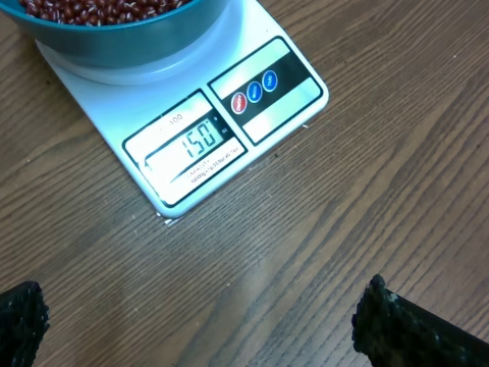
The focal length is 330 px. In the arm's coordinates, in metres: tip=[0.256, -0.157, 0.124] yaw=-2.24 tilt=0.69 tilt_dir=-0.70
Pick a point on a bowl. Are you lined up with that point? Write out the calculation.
Bowl: pixel (132, 44)
Spot straight below the gripper: (201, 280)
Error right in the image ≈ -0.037 m
Error up in the image ≈ 0.120 m
Image right, in the arm's axes = (cos(yaw), sin(yaw)) = (cos(-2.24), sin(-2.24)) = (-0.620, -0.784)
Image up, in the arm's axes = (-sin(yaw), cos(yaw)) = (0.784, -0.620)
Move = error right * image right + error up * image up = -0.037 * (-0.620, -0.784) + 0.120 * (0.784, -0.620) = (0.117, -0.045) m
Target = tip + move = (0.256, -0.157) + (0.117, -0.045) = (0.373, -0.202) m
Length of the move = sqrt(0.117^2 + (-0.045)^2) = 0.125 m
Lined up (within 0.02 m)? 0.125 >= 0.02, so no
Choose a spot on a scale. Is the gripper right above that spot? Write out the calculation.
Scale: pixel (189, 112)
Spot straight below the gripper: (201, 280)
Error right in the image ≈ -0.010 m
Error up in the image ≈ 0.112 m
Image right, in the arm's axes = (cos(yaw), sin(yaw)) = (cos(-2.24), sin(-2.24)) = (-0.620, -0.784)
Image up, in the arm's axes = (-sin(yaw), cos(yaw)) = (0.784, -0.620)
Move = error right * image right + error up * image up = -0.010 * (-0.620, -0.784) + 0.112 * (0.784, -0.620) = (0.094, -0.062) m
Target = tip + move = (0.256, -0.157) + (0.094, -0.062) = (0.350, -0.219) m
Length of the move = sqrt(0.094^2 + (-0.062)^2) = 0.113 m
Lined up (within 0.02 m)? 0.113 >= 0.02, so no
